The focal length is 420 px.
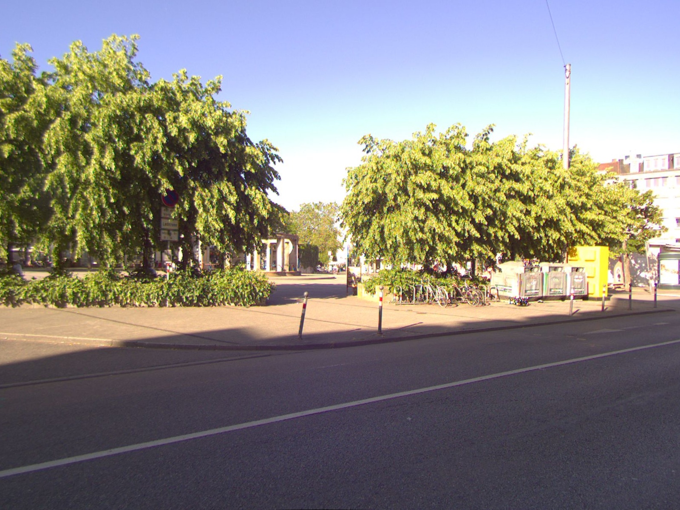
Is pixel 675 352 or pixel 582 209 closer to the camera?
pixel 675 352

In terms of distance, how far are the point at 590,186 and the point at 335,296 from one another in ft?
44.4

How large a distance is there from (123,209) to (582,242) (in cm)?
2027

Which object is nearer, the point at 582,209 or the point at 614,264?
the point at 582,209

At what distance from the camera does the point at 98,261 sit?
40.7 ft

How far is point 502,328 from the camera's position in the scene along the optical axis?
10.8m

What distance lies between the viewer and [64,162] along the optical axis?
1095cm

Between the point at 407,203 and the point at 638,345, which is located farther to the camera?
the point at 407,203

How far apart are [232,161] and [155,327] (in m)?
6.66

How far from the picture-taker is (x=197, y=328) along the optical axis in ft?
30.0

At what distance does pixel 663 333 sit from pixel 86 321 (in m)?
13.3

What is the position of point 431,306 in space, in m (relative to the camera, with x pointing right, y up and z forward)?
(3.14, -1.70, 14.49)

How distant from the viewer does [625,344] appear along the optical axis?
8207 mm

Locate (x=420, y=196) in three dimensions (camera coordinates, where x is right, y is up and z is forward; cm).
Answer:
(297, 207, 1563)

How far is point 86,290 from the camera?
12.5 m

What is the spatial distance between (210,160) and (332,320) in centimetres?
648

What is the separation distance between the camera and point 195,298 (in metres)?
13.6

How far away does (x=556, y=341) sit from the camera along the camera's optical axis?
28.1ft

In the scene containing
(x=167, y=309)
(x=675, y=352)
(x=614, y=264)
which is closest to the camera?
(x=675, y=352)

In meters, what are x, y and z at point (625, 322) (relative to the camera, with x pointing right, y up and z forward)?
(7.87, -1.80, 11.89)

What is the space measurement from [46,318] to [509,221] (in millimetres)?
16522

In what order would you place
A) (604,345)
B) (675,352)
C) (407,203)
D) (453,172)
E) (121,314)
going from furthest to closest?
(453,172) > (407,203) > (121,314) > (604,345) > (675,352)

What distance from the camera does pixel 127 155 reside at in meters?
12.6
